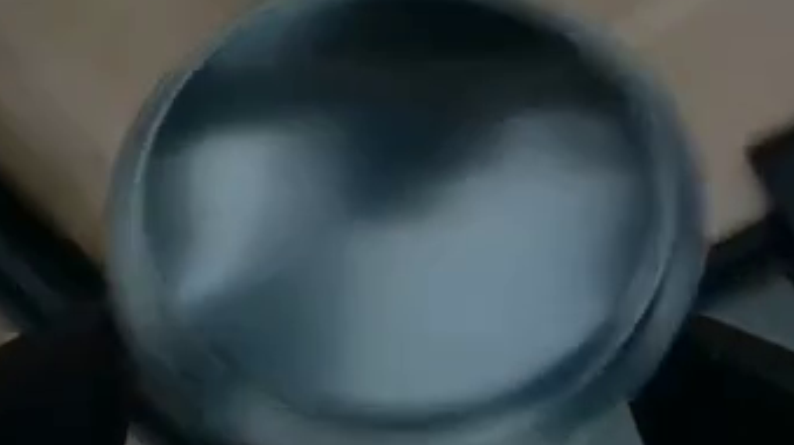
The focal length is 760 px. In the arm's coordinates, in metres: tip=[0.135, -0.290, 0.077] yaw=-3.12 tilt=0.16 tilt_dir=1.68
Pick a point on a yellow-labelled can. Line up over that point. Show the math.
Yellow-labelled can: pixel (401, 216)
Where the gripper would land: (391, 332)
Offset right in the picture ≈ 0.000 m
Offset up in the picture ≈ 0.026 m
Picture right, in the arm's axes = (cos(yaw), sin(yaw)) = (cos(-3.12), sin(-3.12)) = (-1.000, -0.022)
Picture up, in the arm's axes = (-sin(yaw), cos(yaw)) = (0.022, -1.000)
Move = offset right · picture right + offset up · picture up = 0.000 · (-1.000, -0.022) + 0.026 · (0.022, -1.000) = (0.001, -0.026) m
Goal = tip + move = (0.135, -0.290) + (0.001, -0.026) = (0.136, -0.316) m
Length of the move = √(0.001² + (-0.026)²) = 0.026 m
Lined up already (within 0.02 m)? 0.026 ≥ 0.02, so no
